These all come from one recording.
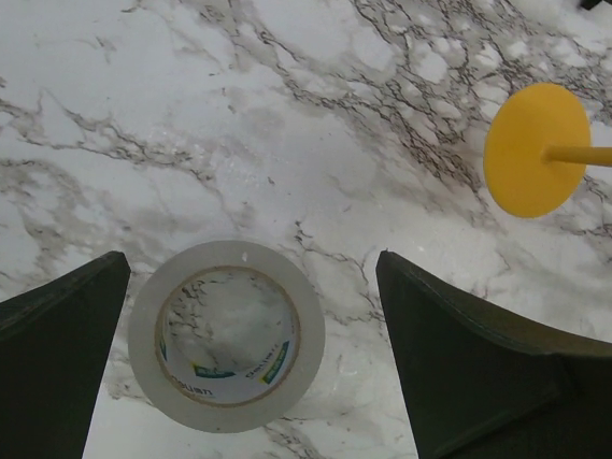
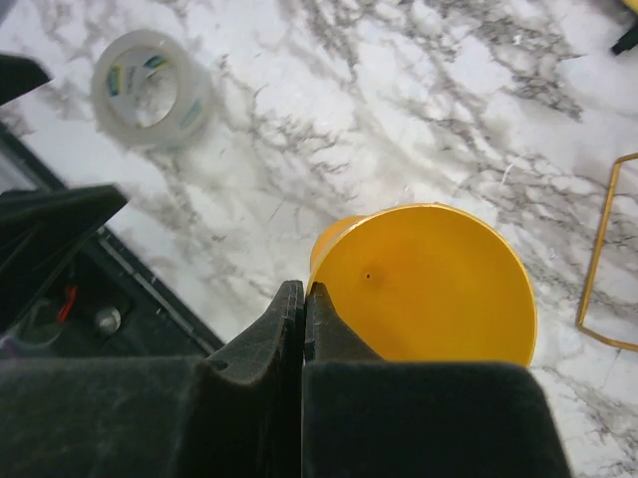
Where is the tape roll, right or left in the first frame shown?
left
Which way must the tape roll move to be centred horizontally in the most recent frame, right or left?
right
